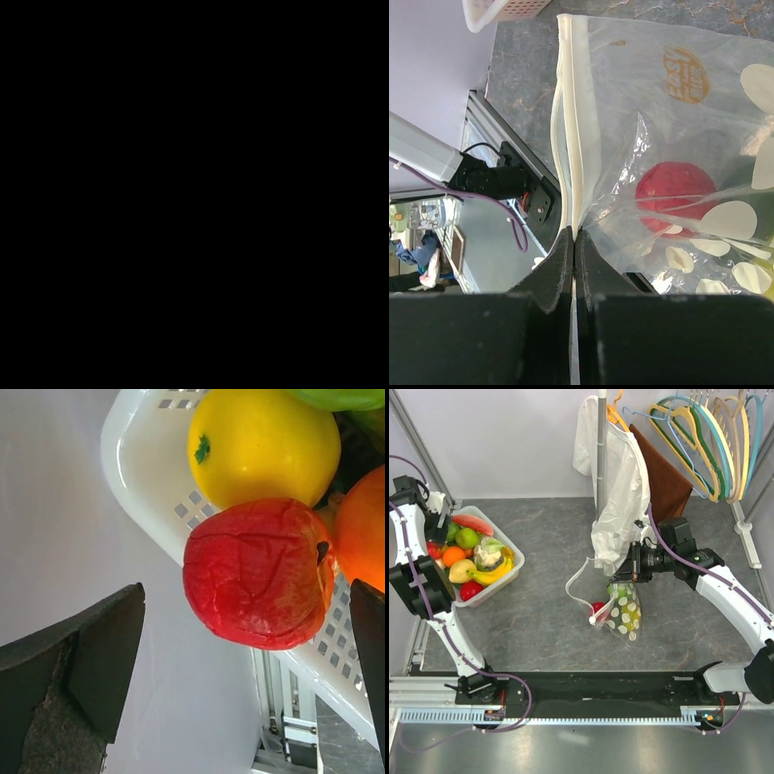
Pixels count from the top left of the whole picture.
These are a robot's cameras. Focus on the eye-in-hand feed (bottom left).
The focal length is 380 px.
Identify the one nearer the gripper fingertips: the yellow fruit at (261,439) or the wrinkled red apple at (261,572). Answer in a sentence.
Comparing distances from the fingertips to the yellow fruit at (261,439) and to the wrinkled red apple at (261,572), the shorter one belongs to the wrinkled red apple.
